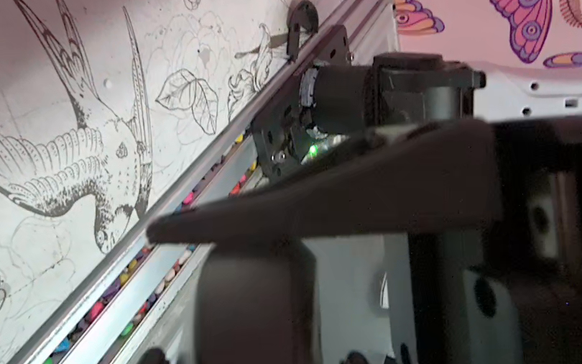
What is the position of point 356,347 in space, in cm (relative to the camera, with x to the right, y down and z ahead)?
(4.8, 11.7, 40.3)

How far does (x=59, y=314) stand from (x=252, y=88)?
0.206 metres

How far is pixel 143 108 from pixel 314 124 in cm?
21.2

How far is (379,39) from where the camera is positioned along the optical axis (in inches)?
24.99

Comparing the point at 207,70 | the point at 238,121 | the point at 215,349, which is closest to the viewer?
the point at 215,349

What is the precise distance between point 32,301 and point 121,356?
7.4 cm

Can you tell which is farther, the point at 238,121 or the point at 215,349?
the point at 238,121

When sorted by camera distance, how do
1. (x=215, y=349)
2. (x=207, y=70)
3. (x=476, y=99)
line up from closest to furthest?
(x=215, y=349)
(x=207, y=70)
(x=476, y=99)

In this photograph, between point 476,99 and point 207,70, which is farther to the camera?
point 476,99

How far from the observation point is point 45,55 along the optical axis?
0.713 ft

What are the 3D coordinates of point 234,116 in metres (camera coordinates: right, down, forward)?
(-0.044, -0.048, 0.362)

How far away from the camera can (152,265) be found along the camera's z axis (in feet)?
0.994

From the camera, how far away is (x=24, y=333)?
23.2cm

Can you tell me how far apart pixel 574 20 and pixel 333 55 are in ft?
1.123

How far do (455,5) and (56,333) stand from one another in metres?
0.618

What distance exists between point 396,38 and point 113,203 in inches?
21.16

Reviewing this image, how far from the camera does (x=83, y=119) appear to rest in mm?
242

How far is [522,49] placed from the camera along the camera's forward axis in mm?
656

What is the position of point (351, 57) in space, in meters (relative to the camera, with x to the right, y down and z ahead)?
(0.066, -0.133, 0.535)

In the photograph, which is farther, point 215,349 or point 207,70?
point 207,70

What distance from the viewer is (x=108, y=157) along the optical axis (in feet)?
0.858

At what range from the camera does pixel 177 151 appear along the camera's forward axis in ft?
1.021

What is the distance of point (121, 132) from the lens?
0.267 metres
